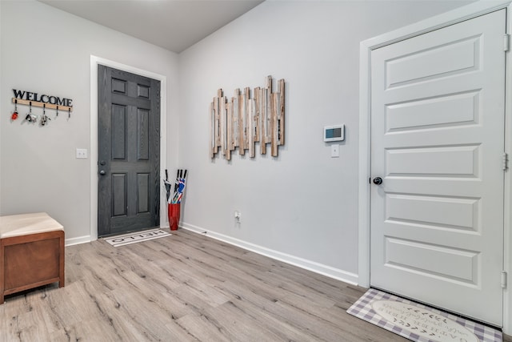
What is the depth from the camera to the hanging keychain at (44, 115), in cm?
291.2
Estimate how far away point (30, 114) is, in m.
2.822
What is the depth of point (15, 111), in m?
2.727
